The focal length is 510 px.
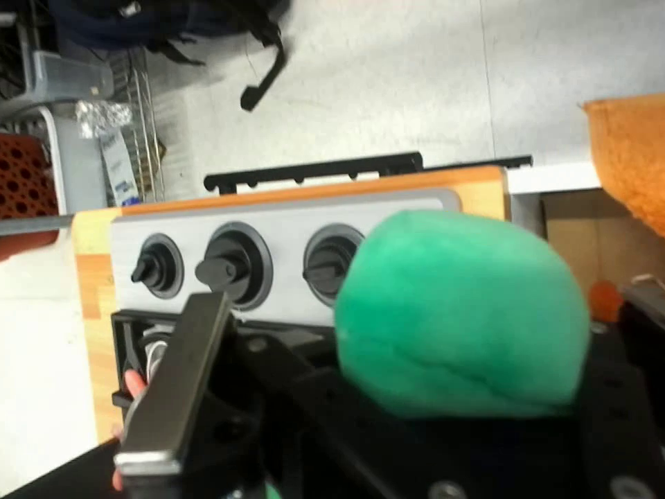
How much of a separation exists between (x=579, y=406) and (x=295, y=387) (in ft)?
0.17

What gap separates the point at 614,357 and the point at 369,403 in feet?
0.19

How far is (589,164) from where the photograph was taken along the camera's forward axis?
25.0 cm

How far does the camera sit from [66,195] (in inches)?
34.33

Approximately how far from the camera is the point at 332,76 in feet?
3.08

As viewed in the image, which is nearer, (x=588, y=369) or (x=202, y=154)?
(x=588, y=369)

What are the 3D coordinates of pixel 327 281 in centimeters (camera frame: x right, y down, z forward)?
(-0.3, 1.9, 30.2)

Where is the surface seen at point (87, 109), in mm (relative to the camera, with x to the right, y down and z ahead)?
(-417, -239, 873)

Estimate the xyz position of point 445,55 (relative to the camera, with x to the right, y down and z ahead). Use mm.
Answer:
(183, -315, 825)

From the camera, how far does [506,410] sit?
9.7 cm

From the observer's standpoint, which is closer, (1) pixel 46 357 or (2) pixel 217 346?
(2) pixel 217 346

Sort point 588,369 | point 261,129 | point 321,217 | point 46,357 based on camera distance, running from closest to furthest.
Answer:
point 588,369, point 321,217, point 261,129, point 46,357

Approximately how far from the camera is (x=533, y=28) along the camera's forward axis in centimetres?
74.9

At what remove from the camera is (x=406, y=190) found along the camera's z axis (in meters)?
0.28

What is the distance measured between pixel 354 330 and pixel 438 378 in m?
0.02

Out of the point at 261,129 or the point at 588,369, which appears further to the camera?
the point at 261,129

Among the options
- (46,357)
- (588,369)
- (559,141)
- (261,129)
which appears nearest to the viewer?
(588,369)

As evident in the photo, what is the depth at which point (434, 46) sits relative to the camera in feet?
2.72

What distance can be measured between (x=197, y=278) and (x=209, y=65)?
0.85 m

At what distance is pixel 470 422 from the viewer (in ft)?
0.31

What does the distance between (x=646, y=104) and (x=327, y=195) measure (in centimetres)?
18.0

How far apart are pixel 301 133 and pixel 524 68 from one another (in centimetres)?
42.4

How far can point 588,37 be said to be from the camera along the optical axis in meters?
0.71
